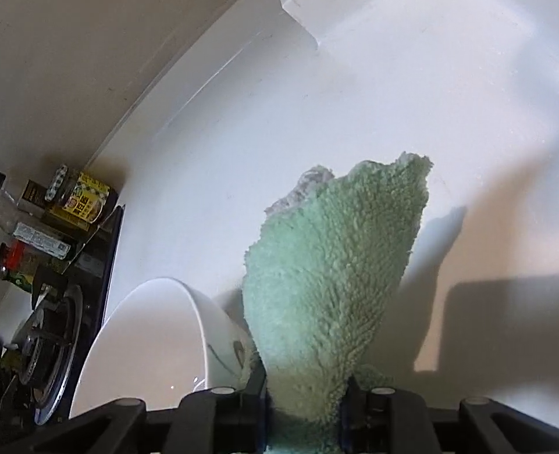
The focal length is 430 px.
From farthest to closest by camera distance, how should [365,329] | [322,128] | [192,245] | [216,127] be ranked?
[216,127]
[192,245]
[322,128]
[365,329]

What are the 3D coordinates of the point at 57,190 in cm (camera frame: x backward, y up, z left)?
(-58.7, 6.1, 33.7)

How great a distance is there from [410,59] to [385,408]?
25.8 centimetres

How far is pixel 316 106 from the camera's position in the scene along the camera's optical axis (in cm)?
33.5

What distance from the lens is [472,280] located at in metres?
0.173

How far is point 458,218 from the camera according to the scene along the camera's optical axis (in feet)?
0.633

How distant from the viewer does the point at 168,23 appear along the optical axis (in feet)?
1.658

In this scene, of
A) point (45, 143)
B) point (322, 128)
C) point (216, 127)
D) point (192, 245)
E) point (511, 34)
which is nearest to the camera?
point (511, 34)

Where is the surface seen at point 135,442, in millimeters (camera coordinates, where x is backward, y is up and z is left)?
(-75, -42, 30)

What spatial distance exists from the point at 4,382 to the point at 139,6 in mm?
758

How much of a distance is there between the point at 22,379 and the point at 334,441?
22.84 inches

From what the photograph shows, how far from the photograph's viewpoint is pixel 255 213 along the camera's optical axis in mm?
327

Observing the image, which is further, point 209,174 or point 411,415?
point 209,174

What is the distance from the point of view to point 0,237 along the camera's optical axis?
760 mm

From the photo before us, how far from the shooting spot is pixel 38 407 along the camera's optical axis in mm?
486

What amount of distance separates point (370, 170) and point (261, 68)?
37.6 centimetres

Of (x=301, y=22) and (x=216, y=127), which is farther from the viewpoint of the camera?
(x=216, y=127)

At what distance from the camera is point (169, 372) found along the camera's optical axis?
0.234m

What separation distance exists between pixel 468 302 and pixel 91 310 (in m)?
0.457

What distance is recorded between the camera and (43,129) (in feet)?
1.963

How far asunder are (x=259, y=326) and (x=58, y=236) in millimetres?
663

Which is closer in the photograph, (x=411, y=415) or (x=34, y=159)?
(x=411, y=415)

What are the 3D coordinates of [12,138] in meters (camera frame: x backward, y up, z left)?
(-0.599, 0.156, 0.441)
